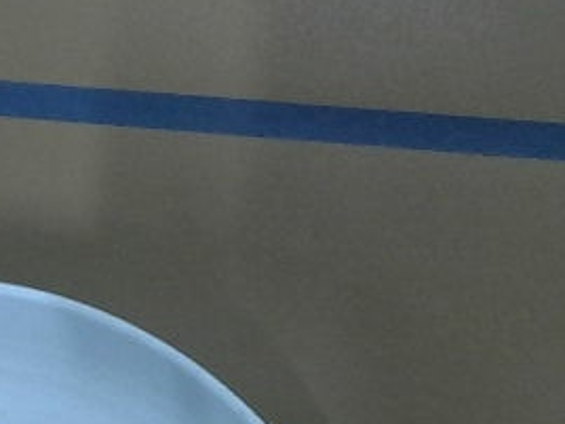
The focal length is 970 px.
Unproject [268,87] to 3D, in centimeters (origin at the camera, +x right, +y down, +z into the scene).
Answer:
(-0.4, -3.4, 26.3)

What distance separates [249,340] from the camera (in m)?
0.259

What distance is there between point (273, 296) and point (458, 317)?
0.049 meters

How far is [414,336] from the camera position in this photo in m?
0.255

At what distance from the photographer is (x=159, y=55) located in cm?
26.6

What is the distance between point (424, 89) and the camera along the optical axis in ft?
0.851

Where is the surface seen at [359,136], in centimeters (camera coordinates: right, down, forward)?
(2.1, -2.0, 26.0)

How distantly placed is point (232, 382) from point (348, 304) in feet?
0.120

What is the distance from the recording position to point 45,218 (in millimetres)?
265

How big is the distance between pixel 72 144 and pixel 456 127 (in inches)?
4.08

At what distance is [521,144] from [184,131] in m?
0.090

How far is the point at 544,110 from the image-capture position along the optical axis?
10.10 inches

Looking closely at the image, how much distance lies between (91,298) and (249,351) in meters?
0.045

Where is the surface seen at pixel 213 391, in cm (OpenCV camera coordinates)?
(-1.6, 4.3, 23.7)

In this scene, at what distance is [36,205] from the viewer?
266 millimetres

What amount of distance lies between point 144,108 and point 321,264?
0.210 ft

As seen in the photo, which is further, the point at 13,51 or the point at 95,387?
the point at 13,51

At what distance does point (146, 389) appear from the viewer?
244 millimetres

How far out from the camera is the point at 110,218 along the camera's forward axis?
26.4 cm
